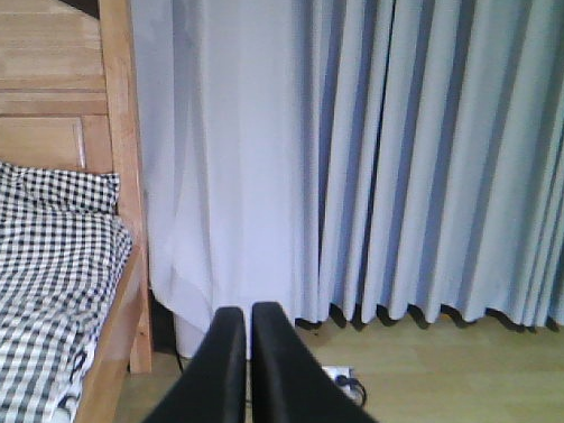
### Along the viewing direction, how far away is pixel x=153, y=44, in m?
About 1.36 m.

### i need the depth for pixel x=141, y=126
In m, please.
About 1.40 m.

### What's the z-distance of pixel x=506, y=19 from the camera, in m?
About 1.53 m.

